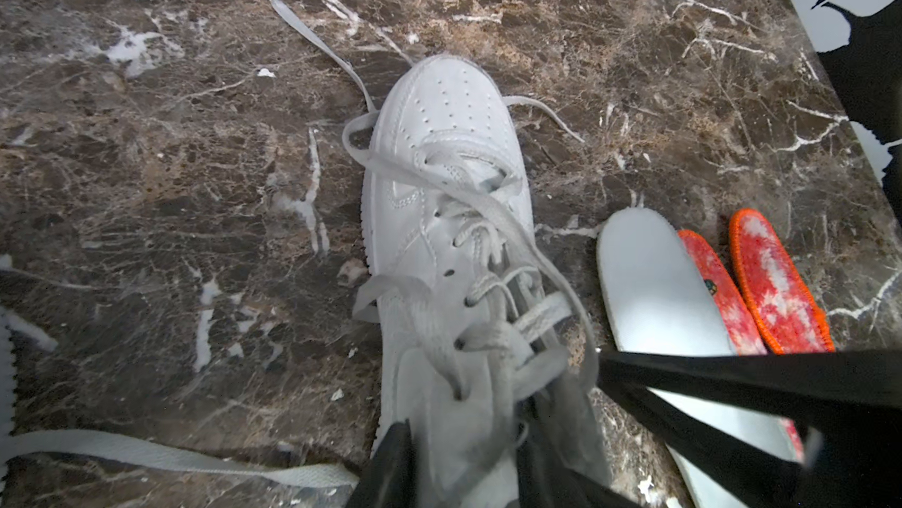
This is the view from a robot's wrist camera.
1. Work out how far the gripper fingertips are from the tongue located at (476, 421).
1.8 centimetres in a straight line.
